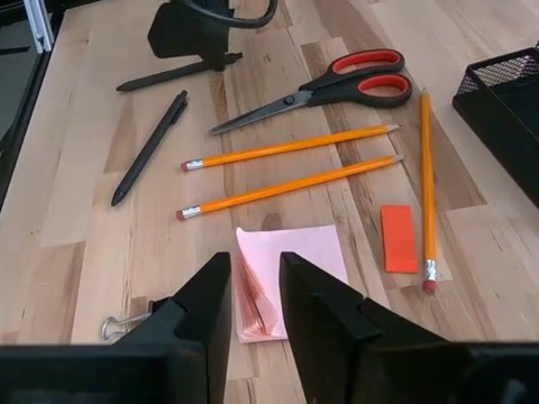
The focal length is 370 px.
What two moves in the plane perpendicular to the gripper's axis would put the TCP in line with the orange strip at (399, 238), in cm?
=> The in-plane displacement from the gripper axis to the orange strip at (399, 238) amounts to 10.9 centimetres right and 5.6 centimetres down.
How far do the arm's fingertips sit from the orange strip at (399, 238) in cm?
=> The fingertips are 17.9 centimetres from the orange strip at (399, 238).
